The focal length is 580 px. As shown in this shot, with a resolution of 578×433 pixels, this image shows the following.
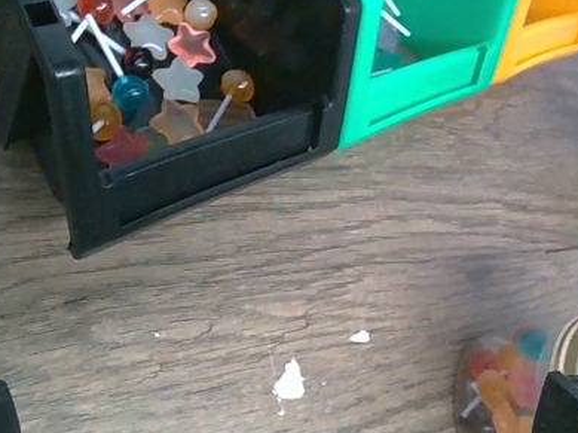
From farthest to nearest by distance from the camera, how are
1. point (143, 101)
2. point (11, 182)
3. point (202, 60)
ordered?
point (202, 60) → point (143, 101) → point (11, 182)

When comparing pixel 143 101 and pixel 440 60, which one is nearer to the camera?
pixel 143 101

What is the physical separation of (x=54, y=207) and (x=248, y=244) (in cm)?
8.1

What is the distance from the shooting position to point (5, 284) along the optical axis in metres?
0.197

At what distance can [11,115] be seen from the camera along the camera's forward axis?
18.4 centimetres

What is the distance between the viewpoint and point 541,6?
0.393 metres

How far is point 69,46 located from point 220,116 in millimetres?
106

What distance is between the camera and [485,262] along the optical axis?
322 mm

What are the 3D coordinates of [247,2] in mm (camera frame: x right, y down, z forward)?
(-18, -93, 249)

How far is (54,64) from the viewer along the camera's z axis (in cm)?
14.8

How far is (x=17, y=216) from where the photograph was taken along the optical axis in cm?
20.6

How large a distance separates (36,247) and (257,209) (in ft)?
0.309

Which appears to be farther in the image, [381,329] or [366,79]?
[381,329]

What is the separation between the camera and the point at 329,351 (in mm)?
255

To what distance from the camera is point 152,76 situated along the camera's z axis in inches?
9.56

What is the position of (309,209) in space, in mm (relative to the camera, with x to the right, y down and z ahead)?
(10, -4, 273)

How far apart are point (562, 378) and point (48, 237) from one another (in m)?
0.177

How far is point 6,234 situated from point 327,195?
14.3 cm

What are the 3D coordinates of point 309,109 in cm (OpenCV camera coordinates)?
(0.8, -4.3, 23.2)

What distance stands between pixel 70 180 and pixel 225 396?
0.348 feet

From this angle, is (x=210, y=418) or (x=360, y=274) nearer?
(x=210, y=418)

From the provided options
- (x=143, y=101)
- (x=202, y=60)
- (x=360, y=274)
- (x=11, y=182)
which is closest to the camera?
(x=11, y=182)

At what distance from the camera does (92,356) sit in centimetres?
20.5
